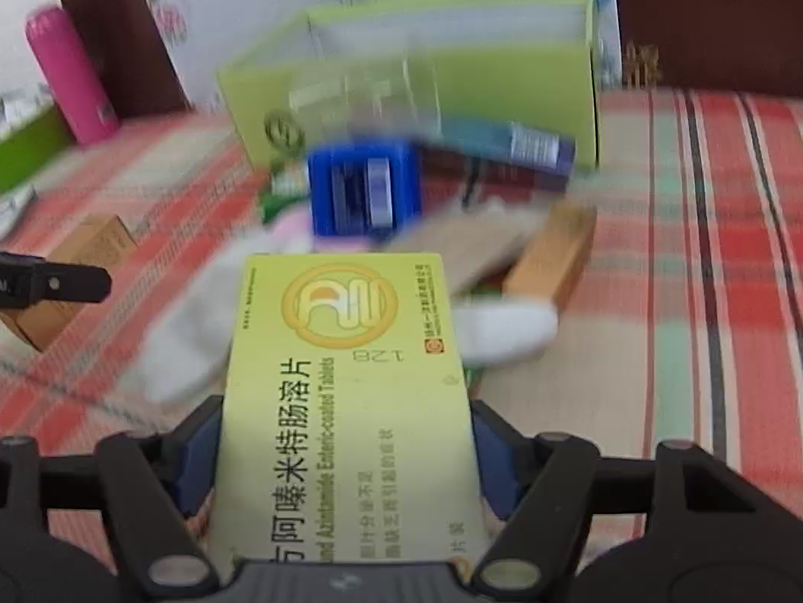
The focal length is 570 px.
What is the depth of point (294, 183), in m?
0.39
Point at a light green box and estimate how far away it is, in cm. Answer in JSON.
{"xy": [504, 54], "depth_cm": 31.2}
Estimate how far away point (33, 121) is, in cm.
63.0
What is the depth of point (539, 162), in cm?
31.5
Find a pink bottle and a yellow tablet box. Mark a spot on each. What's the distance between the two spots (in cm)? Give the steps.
Pink bottle: at (52, 36), depth ≈ 57.9 cm
Yellow tablet box: at (348, 456), depth ≈ 12.3 cm
Difference across the image ≈ 48.4 cm
Depth difference = 57.9 − 12.3 = 45.6 cm
Straight-line distance = √(difference across the image² + depth difference²) = √(48.4² + 45.6²) = 66.5 cm
